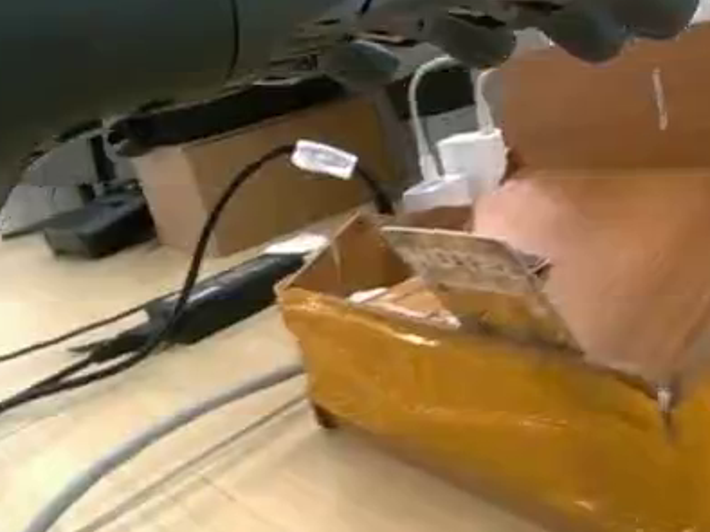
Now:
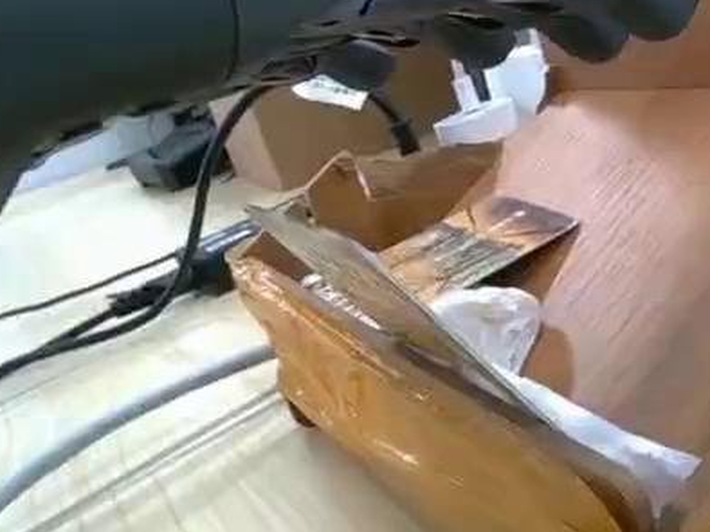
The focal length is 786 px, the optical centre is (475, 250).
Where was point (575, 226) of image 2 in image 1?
[548, 263]
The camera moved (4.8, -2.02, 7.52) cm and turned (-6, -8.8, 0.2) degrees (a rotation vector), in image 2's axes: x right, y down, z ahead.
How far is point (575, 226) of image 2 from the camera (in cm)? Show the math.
Same point in image 1: (548, 263)
Lens distortion: small
Without the rotation = (548, 263) rotated by (6, 8.8, -0.2) degrees = (673, 179)
Disparity in x = 673 - 575 = 98 px
Pixels from centre = 673 - 475 = 198 px
Depth = (focal length · move right - pixels from centre · move ahead) / disparity = (786 · 4.8 - 198 · 7.52) / 98 = (3772.8 - 1488.96) / 98 = 2283.84 / 98 = 23.3 cm
